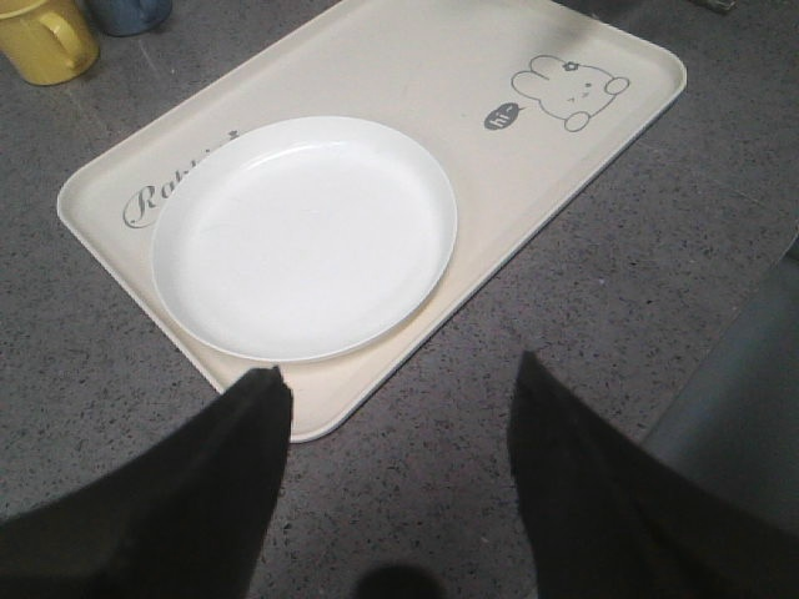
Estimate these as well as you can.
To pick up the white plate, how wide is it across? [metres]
Approx. 0.180 metres
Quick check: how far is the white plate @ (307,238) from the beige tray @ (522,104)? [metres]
Approx. 0.183 metres
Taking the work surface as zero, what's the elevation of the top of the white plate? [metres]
Approx. 0.019 metres
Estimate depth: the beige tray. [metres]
Approx. 0.435 metres
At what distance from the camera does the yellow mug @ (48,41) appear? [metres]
Approx. 0.468 metres
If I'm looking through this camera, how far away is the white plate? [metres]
Approx. 0.379 metres
